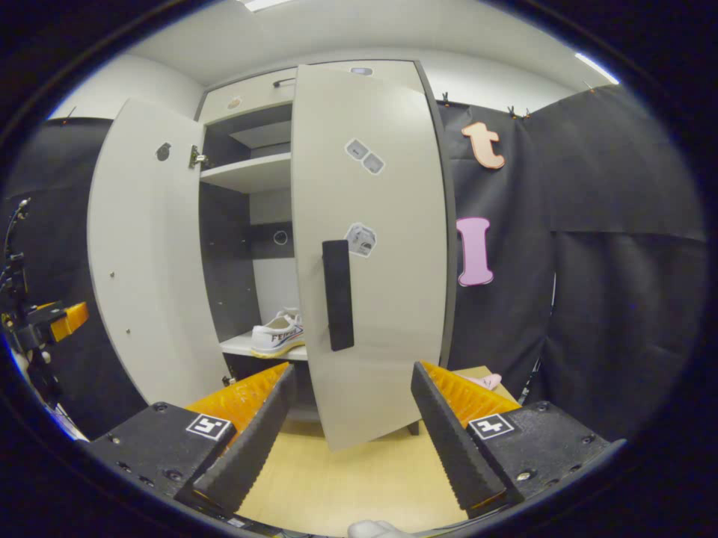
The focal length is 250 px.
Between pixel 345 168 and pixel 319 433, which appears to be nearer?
pixel 345 168

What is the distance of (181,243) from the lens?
36.8cm

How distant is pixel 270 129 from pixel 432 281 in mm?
590

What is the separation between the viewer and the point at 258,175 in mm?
479

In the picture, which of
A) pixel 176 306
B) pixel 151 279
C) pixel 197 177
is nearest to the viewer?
pixel 151 279

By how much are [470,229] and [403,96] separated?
2.343ft

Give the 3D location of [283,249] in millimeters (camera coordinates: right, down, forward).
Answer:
(-228, -67, 702)

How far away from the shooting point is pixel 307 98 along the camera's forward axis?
0.29 meters

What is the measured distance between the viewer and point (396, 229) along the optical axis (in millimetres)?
348

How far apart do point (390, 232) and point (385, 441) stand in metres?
0.59

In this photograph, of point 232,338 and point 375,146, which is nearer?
point 375,146

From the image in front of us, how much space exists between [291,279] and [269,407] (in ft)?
2.13

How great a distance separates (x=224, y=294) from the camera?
524mm

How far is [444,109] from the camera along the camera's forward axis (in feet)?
2.73

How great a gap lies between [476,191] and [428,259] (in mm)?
732

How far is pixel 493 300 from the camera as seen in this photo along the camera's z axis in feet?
3.05

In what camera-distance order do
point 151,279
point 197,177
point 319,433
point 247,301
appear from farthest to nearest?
point 247,301, point 319,433, point 197,177, point 151,279

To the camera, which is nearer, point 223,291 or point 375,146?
point 375,146

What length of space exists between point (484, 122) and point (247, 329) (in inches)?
54.77

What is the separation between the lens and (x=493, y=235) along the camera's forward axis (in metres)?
0.90

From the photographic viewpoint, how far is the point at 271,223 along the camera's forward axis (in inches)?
27.25

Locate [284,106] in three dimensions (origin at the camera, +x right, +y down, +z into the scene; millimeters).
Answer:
(-156, -405, 387)

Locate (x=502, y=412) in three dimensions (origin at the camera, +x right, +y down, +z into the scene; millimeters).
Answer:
(64, 70, 72)
